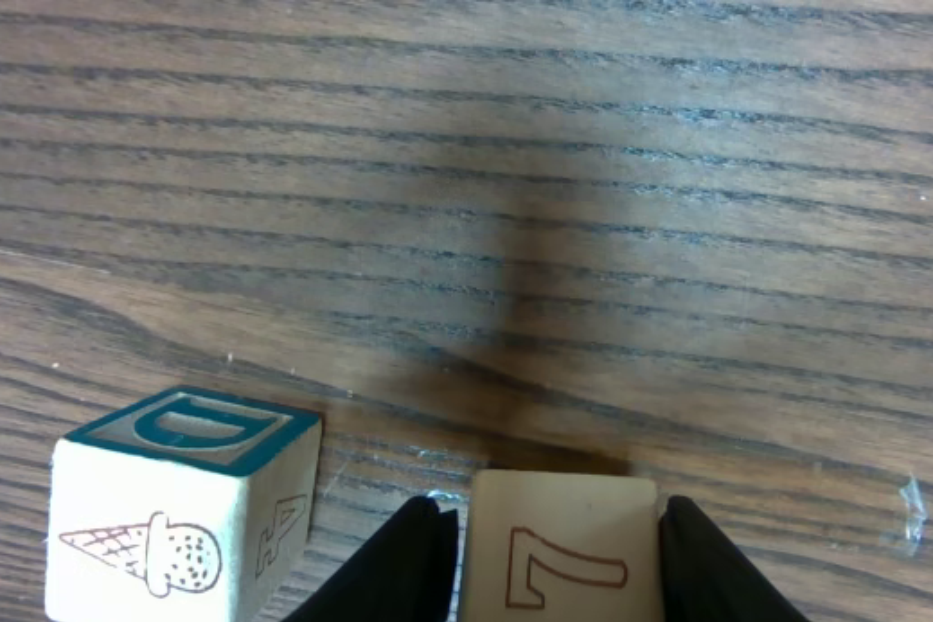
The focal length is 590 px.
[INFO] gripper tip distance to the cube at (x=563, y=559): 13 millimetres
